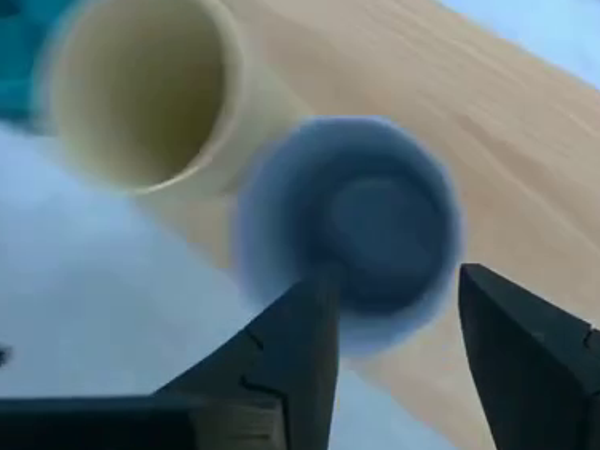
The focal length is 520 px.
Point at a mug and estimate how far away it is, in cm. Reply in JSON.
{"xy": [165, 102], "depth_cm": 21.6}
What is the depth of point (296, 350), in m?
0.068
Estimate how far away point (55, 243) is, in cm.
48.0
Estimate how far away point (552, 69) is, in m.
0.272
